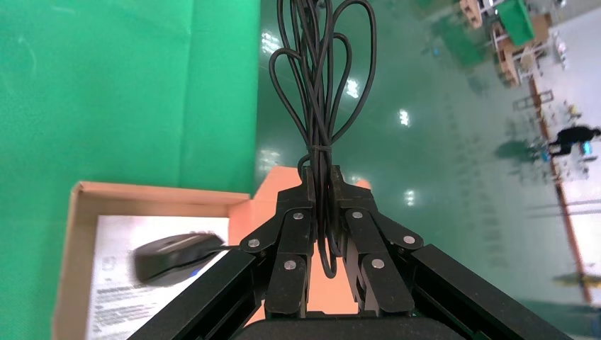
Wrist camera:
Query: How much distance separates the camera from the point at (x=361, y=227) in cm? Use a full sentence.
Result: The point at (x=361, y=227) sits 11 cm from the camera.
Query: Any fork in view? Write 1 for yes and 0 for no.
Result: 0
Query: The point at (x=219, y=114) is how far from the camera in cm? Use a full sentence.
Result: The point at (x=219, y=114) is at a depth of 44 cm.
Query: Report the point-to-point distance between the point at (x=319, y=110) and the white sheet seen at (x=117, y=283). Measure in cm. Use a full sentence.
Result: The segment joining the point at (x=319, y=110) and the white sheet seen at (x=117, y=283) has a length of 29 cm.
